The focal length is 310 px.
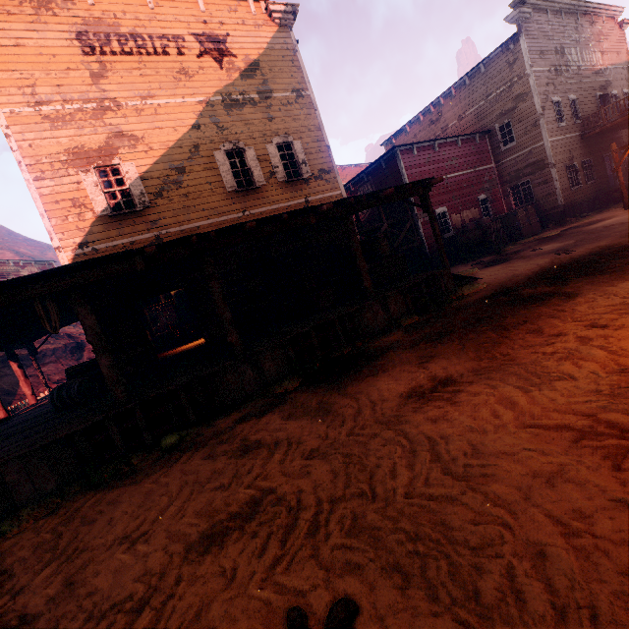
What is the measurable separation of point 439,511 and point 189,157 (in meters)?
11.6

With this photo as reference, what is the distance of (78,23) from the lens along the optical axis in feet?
30.3

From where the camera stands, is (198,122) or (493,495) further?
(198,122)

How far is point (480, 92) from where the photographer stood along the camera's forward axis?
20.4 meters

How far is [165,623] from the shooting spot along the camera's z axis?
96.8 inches

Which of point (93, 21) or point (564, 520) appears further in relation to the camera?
point (93, 21)

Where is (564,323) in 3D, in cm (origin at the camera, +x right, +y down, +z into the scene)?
(425, 16, 535)

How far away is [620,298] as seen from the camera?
555cm

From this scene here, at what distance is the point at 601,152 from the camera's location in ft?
69.5

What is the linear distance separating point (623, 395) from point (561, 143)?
2264cm

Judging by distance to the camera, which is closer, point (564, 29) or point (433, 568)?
point (433, 568)

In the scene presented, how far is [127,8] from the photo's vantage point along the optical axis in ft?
32.2

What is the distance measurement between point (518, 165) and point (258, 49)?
17.2m

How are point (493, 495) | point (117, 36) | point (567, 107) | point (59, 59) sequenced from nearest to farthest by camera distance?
point (493, 495) → point (59, 59) → point (117, 36) → point (567, 107)

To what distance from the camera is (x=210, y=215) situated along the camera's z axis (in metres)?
10.7

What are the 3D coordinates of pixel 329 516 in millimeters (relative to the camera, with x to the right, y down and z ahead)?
(142, 1886, 2938)

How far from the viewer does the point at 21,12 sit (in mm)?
8680

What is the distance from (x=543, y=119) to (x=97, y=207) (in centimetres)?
2315

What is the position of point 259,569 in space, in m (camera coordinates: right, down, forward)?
(-0.45, 2.13, 2.62)

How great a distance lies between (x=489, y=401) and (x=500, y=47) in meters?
24.1

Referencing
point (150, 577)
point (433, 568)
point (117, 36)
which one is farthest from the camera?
point (117, 36)

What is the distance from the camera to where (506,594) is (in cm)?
188

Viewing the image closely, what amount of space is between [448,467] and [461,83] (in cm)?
2623
